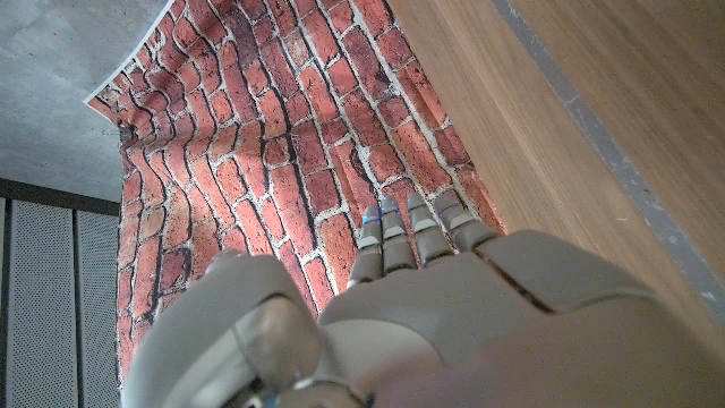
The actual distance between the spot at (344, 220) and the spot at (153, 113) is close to 0.768 metres.
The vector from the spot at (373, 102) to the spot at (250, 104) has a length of 0.354 metres.
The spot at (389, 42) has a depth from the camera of 0.610 metres.
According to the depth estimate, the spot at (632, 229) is 0.201 metres from the camera.
